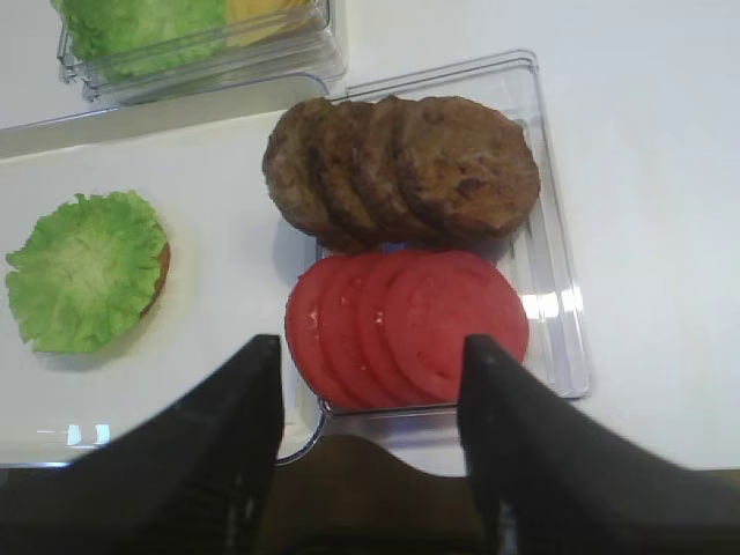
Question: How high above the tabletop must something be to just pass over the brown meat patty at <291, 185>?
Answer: 83 mm

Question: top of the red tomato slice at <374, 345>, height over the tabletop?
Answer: 52 mm

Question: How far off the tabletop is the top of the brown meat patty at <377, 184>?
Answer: 68 mm

